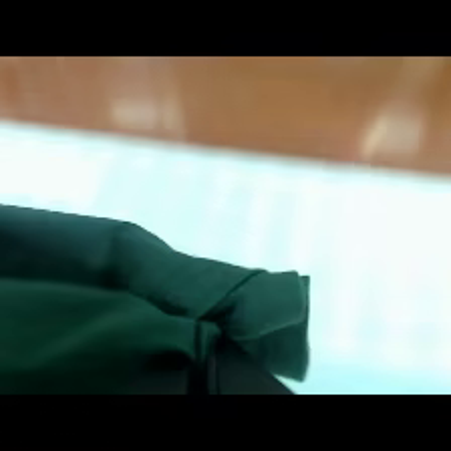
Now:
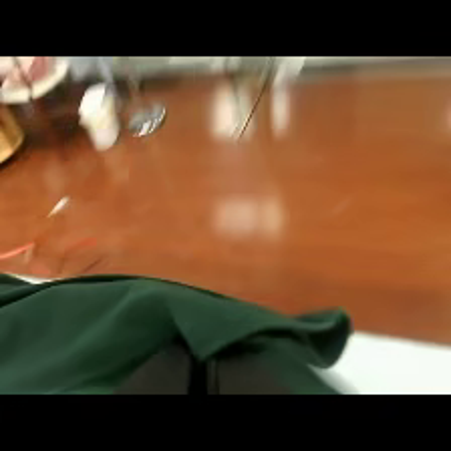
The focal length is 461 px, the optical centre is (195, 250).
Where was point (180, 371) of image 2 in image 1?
on the gripper
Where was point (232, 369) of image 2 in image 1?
on the gripper
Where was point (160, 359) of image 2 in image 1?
on the gripper
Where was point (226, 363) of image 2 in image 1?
on the gripper
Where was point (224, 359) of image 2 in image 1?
on the gripper
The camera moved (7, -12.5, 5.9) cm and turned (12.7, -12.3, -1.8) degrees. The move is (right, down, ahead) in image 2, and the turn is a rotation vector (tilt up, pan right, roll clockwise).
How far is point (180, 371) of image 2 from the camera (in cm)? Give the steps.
In image 1: it moves with the camera, so can't triangulate
Estimated depth ≈ 15.4 cm
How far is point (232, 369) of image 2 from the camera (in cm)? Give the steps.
In image 1: it moves with the camera, so can't triangulate
Estimated depth ≈ 15.3 cm
